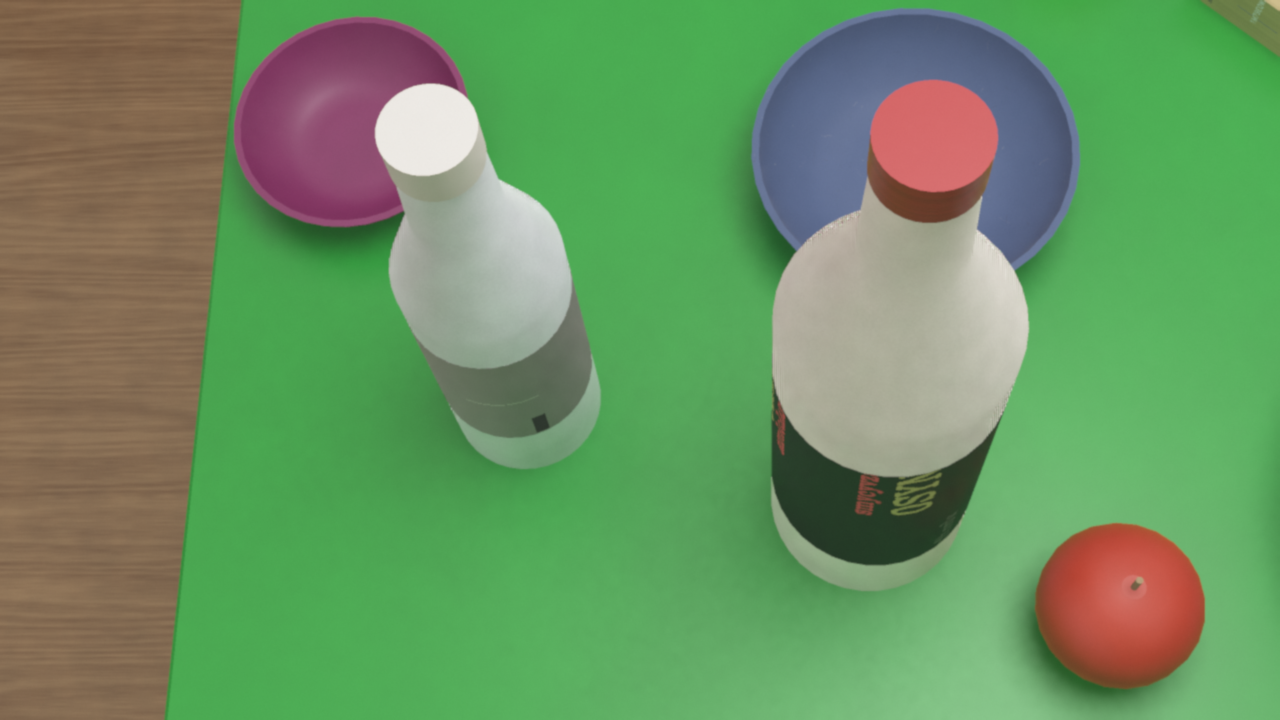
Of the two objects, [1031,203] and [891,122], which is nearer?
[891,122]

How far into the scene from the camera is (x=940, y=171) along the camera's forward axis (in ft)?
1.346

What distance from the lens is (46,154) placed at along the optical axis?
1.786 meters

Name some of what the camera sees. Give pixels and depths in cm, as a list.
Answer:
- bottle [895, 351]: 48.2 cm

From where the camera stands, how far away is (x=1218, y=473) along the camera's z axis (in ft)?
2.257

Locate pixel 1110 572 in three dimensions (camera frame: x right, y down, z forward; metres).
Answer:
(0.168, 0.076, 0.621)

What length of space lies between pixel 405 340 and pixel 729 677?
0.196m

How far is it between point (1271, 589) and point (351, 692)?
1.175 ft

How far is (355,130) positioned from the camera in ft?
2.512

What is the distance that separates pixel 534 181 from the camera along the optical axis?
75.5cm

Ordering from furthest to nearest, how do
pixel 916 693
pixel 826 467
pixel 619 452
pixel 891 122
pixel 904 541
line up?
pixel 619 452
pixel 916 693
pixel 904 541
pixel 826 467
pixel 891 122

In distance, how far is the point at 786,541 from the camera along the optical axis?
68.3 centimetres

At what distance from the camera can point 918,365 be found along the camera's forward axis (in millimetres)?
485

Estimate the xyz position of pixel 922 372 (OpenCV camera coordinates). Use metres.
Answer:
(0.079, 0.004, 0.487)

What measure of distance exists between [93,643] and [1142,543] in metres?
1.200

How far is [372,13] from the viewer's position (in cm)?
79.2

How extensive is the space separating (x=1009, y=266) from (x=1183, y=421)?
214mm
